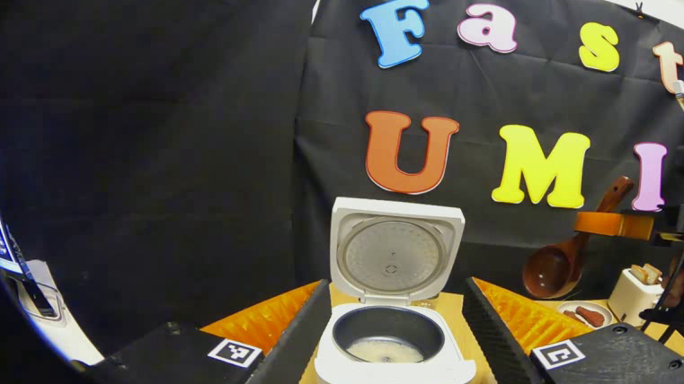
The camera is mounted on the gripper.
Which is nearer in depth, the dark inner pot at (385, 337) or the surface at (179, 273)? Tell me briefly.

That would be the dark inner pot at (385, 337).

Which is nearer in depth, the surface at (197, 248) or the surface at (326, 197)? Tell me briefly.

That would be the surface at (197, 248).

i need the depth for the surface at (182, 54)
No need to be exact. Tell me briefly.

573 mm.

what depth is the surface at (636, 141) at
No need to be exact. Tell me briefly.

Depth: 572 mm.

how far away is the dark inner pot at (385, 337) from the surface at (326, 197)
No need to be exact. Tell me briefly.

That's roughly 574 mm.

How far does the camera sit from the surface at (608, 240)? No need to be exact. Tell me briefly.

It's 651 mm away.

Less than 900 mm between the lens and the surface at (207, 158)?

yep

